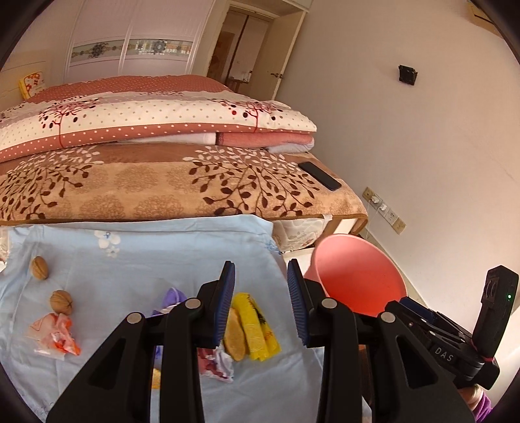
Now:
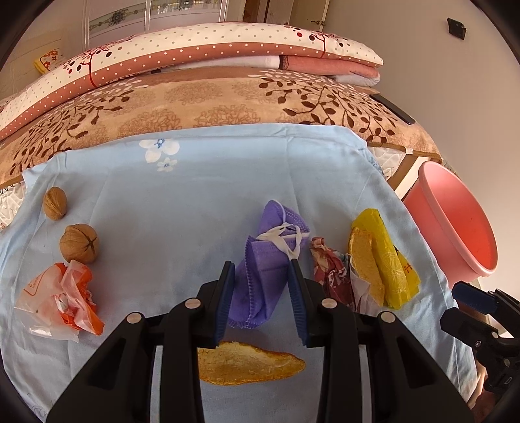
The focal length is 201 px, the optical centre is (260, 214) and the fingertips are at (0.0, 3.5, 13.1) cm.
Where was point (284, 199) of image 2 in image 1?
[184, 284]
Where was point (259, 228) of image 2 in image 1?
[162, 305]
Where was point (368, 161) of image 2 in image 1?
[264, 245]
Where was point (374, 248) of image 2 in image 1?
[240, 321]
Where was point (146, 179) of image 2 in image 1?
[99, 262]
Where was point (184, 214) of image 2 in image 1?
[122, 291]
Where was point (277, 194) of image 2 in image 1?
[180, 280]
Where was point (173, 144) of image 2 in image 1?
[116, 237]
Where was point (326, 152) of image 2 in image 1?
[225, 242]
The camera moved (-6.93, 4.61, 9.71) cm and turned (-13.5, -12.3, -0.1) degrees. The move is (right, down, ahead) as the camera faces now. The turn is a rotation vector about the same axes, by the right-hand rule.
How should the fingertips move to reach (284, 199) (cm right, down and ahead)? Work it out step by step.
Same point in image 1: (184, 284)
Lens distortion: too large to triangulate
Depth ≈ 18.6 cm
Right of the camera = (x - centre x) · depth / focal length = (284 - 260) · 18.6 / 201 = 2.2 cm
Down from the camera = (y - centre y) · depth / focal length = (199 - 214) · 18.6 / 201 = -1.4 cm
Offset = (right, down, depth) - fingertips = (2.2, -1.4, 18.6) - (0.0, 3.5, 13.1) = (2.2, -4.9, 5.5) cm
If I closed now, would that point be between the fingertips? no
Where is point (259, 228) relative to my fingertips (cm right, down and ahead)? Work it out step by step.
Same point in image 1: (162, 305)
Lens distortion: too large to triangulate
Depth ≈ 15.0 cm
Right of the camera = (x - centre x) · depth / focal length = (259 - 260) · 15.0 / 201 = -0.1 cm
Down from the camera = (y - centre y) · depth / focal length = (228 - 214) · 15.0 / 201 = 1.0 cm
Offset = (right, down, depth) - fingertips = (-0.1, 1.0, 15.0) - (0.0, 3.5, 13.1) = (-0.1, -2.5, 1.9) cm
If I closed now, would that point be between the fingertips? no
